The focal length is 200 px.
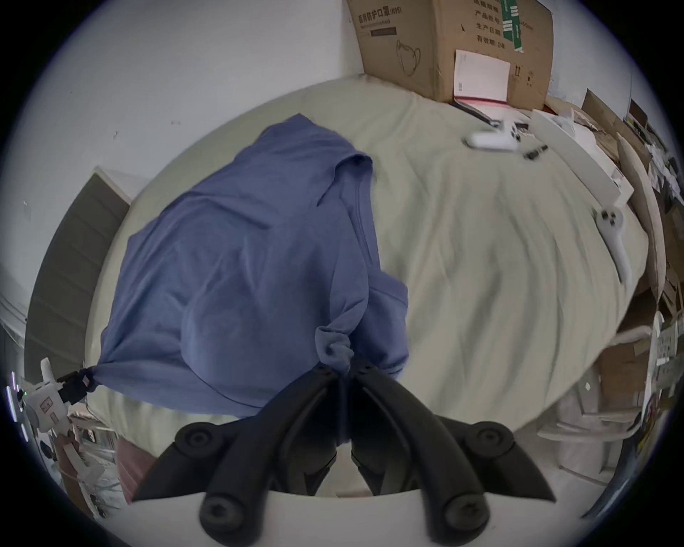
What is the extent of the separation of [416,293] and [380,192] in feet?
0.44

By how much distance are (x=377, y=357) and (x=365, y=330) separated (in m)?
0.02

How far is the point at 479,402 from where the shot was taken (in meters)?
0.12

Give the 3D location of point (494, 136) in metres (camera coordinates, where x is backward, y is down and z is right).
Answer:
(-0.223, -0.231, 0.257)

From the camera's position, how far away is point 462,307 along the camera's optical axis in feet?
0.51

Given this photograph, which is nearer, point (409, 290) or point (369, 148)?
point (409, 290)

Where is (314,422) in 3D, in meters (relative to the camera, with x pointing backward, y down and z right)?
(-0.063, 0.056, -0.011)

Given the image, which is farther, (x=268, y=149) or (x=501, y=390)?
(x=268, y=149)

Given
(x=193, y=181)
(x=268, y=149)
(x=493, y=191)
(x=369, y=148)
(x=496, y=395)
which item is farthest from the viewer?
(x=193, y=181)

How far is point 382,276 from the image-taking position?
0.566 feet

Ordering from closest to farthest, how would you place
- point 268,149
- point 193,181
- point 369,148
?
point 369,148 → point 268,149 → point 193,181

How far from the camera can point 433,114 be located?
12.47 inches

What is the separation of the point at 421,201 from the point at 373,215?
61 millimetres

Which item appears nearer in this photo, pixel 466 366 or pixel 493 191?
pixel 466 366

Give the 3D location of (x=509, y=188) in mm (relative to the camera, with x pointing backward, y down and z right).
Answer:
(-199, -117, 229)

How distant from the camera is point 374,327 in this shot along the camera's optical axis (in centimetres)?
14.8

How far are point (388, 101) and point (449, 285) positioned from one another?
498 millimetres

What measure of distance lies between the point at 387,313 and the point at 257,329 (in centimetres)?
11.4

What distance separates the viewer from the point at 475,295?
0.16 metres

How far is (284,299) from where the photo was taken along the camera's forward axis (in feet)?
0.58

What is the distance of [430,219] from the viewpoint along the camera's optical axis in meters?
0.20

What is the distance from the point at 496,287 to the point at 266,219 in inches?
10.33

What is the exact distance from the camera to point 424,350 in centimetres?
14.8
